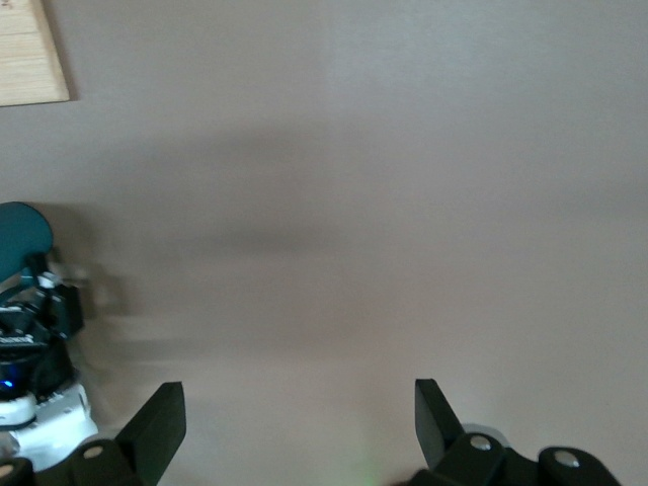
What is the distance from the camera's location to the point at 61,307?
0.430 metres

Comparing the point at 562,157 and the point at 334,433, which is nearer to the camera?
the point at 562,157

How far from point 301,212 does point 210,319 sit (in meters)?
0.193

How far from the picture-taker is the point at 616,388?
1.750 ft

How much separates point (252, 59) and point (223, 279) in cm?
25.7

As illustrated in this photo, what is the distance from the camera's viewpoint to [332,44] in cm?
38.7

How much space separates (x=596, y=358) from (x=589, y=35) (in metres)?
0.396

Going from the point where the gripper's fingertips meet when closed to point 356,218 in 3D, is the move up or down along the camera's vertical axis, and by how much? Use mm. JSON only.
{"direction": "up", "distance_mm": 90}

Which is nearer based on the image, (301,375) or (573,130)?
(573,130)

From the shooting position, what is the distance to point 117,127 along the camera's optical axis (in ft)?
1.394

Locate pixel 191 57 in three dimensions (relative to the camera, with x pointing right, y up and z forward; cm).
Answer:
(-13.7, 19.1, 39.6)

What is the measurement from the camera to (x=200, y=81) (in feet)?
1.328

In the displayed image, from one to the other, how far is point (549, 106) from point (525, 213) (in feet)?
0.378

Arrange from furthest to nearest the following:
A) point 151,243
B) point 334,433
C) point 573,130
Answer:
point 334,433 > point 151,243 > point 573,130

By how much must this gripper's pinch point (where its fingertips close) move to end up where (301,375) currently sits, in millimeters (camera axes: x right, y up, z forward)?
(-24, -121, 379)

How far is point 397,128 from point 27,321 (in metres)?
0.442

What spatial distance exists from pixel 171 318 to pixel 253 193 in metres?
0.208

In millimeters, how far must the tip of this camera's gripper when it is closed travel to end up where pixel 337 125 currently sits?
315

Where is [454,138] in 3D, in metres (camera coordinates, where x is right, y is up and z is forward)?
(0.136, 0.114, 0.417)

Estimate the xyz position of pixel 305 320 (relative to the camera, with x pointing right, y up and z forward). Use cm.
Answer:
(-2.8, -9.8, 50.9)

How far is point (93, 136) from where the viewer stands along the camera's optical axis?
16.89 inches

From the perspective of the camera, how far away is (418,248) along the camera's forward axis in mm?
466

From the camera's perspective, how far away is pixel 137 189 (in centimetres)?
45.1

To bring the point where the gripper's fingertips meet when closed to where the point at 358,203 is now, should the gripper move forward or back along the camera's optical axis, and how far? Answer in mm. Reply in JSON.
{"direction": "forward", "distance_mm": 284}

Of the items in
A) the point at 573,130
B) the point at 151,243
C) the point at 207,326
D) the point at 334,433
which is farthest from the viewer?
the point at 334,433

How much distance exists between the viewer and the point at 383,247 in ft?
1.533

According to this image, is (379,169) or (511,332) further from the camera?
(511,332)
